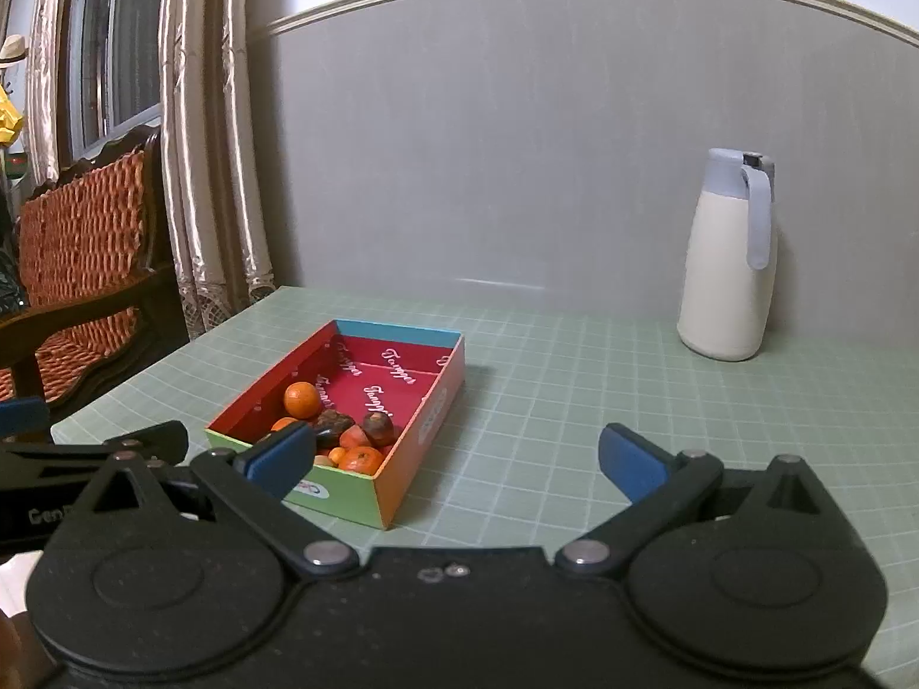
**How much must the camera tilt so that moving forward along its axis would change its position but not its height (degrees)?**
Approx. 27 degrees

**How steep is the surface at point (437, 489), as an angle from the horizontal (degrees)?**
Approx. 0 degrees

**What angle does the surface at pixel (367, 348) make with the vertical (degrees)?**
Approx. 4 degrees

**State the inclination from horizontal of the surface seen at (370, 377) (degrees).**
Approx. 1 degree

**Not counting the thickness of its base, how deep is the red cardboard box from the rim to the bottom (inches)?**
Approx. 2.1 inches

